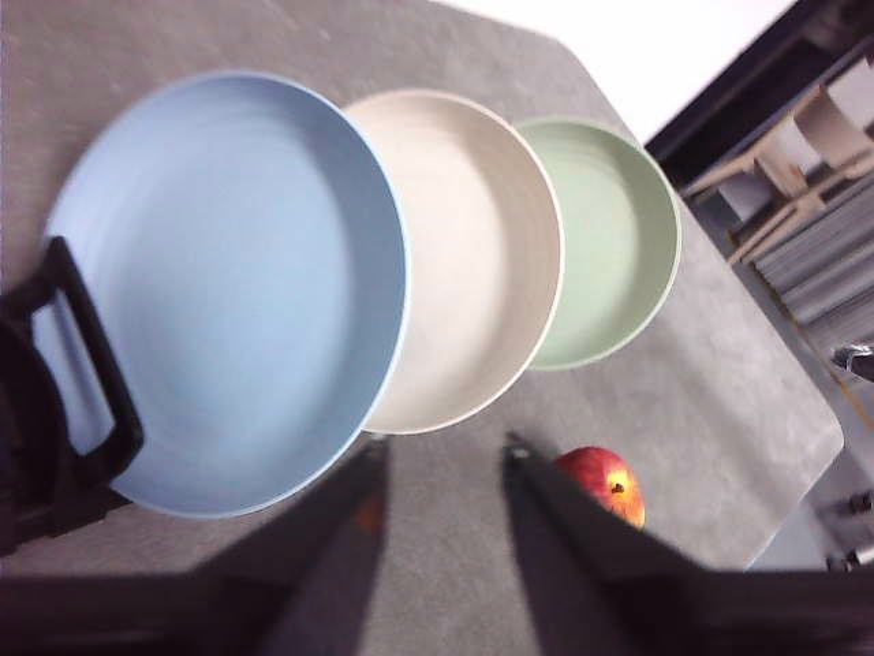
forward TCP travel left to the blue plate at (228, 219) (cm): 19.5
forward TCP travel left to the apple at (596, 468) (cm): 24.9
the blue plate horizontal side vs hand: left
